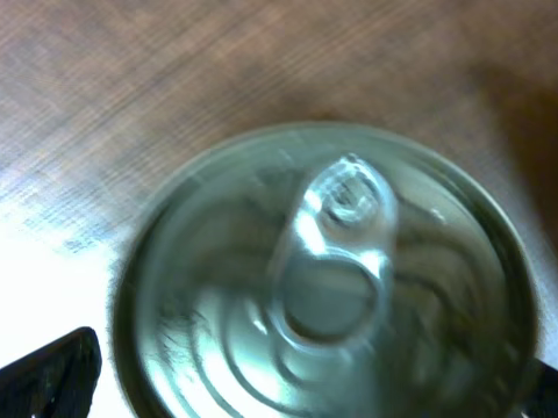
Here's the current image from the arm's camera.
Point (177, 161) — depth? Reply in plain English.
Approximately 3.7 in.
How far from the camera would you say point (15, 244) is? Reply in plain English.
Depth: 3.9 in.
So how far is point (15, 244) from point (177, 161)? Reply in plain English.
Roughly 2.0 in in a straight line.
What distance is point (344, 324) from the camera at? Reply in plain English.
It's 3.1 in away.
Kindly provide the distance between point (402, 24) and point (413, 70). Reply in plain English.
approx 0.4 in
